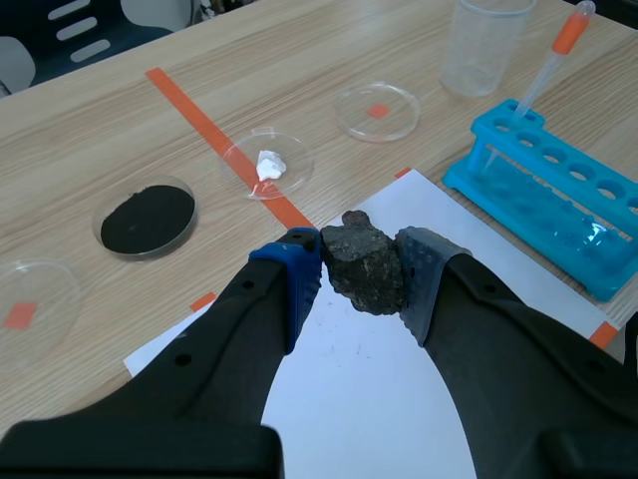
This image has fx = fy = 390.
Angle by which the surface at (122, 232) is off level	2°
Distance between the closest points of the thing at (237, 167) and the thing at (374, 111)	2 inches
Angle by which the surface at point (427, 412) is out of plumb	90°
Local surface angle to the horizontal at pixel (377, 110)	0°
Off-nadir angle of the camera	35°
